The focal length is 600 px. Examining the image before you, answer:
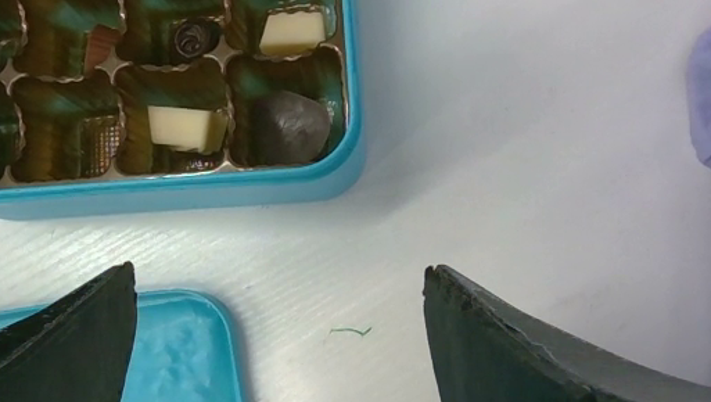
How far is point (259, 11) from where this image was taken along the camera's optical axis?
241mm

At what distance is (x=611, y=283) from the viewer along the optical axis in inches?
9.73

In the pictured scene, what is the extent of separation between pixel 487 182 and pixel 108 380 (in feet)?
0.581

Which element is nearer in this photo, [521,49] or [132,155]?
[132,155]

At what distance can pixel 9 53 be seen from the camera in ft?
0.833

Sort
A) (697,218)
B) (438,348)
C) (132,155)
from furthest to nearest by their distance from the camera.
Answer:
(697,218) → (132,155) → (438,348)

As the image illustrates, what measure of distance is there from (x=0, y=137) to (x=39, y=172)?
1.34 inches

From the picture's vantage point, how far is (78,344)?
100mm

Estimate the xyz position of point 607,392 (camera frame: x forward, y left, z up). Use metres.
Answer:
(0.075, -0.030, -0.023)

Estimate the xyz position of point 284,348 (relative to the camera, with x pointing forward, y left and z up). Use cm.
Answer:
(24.9, 3.0, -6.2)

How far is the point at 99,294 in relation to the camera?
113 millimetres

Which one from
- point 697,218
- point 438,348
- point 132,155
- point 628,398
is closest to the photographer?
point 628,398

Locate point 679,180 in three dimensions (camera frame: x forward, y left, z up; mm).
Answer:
(251, -126, 8)

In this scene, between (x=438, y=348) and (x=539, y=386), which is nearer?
(x=539, y=386)

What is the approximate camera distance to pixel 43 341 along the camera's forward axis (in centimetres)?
8.8

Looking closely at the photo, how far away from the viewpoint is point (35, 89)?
0.225 metres

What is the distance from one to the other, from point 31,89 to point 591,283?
23.5 cm

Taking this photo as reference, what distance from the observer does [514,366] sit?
0.094 m

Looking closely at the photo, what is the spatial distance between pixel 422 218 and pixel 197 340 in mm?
108

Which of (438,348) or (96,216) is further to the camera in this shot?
(96,216)

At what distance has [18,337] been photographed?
8.9cm

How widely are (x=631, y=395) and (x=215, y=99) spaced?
19.4cm
